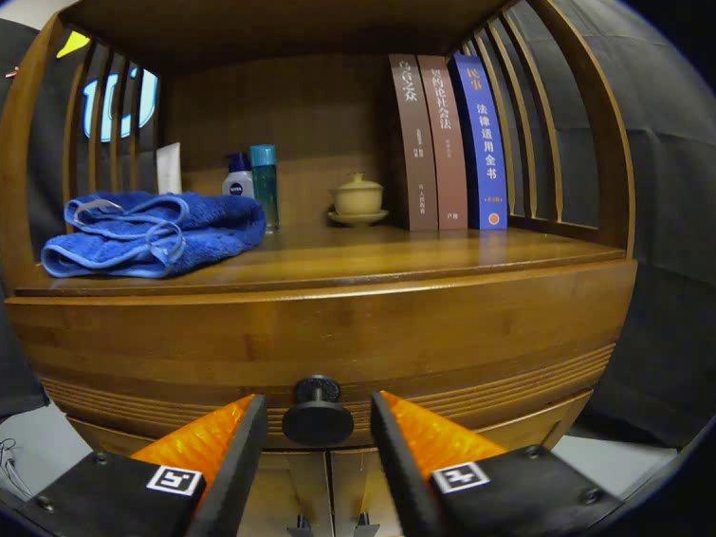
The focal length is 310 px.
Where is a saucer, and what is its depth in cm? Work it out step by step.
Location: (358, 221)
Edges: (332, 219), (383, 217)
Size in the image = √((383 − 332)² + (219 − 217)²) = 51 px
Real size ≈ 7.0 cm
Depth = focal length × real size / size in the image = 310 × 7.0 / 51 = 42.5 cm
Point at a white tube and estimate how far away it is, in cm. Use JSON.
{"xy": [169, 168], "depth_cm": 40.7}
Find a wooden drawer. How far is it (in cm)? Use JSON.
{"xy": [321, 342], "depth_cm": 16.8}
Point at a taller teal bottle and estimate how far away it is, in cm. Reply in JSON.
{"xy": [265, 183], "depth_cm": 41.6}
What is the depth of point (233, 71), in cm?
43.8
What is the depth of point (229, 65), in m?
0.434
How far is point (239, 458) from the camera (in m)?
0.087
